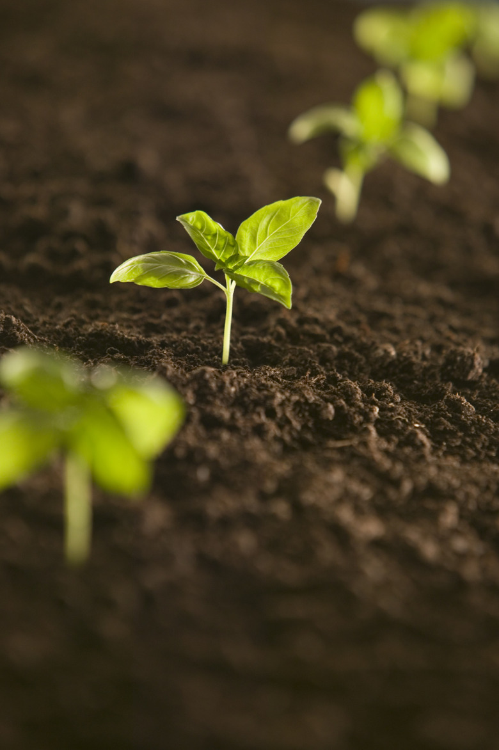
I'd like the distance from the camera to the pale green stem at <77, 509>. Approximately 21cm.
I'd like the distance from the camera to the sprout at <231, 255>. Approximately 26cm.
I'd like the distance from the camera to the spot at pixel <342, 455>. Approximately 25cm.
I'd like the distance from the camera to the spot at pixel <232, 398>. Approximately 25cm.
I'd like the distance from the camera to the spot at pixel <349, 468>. Approximately 24cm.
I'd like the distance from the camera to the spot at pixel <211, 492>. Approximately 23cm.
